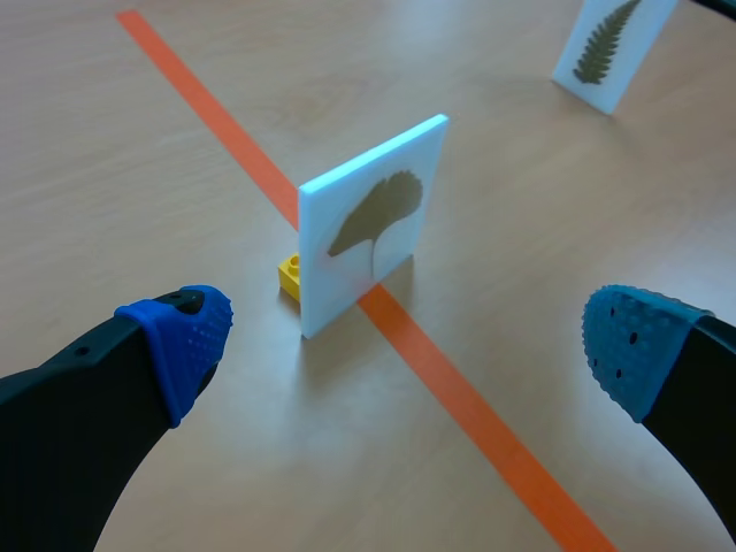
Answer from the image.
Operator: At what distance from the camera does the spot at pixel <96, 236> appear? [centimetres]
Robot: 25.3
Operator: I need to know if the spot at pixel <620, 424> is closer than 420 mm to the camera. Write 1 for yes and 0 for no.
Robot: 1
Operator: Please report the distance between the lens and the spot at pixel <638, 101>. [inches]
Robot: 14.5
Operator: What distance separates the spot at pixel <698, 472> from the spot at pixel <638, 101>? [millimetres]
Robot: 377
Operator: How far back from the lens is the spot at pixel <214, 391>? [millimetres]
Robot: 215
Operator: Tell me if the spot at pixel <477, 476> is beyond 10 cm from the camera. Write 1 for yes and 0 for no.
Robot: 1
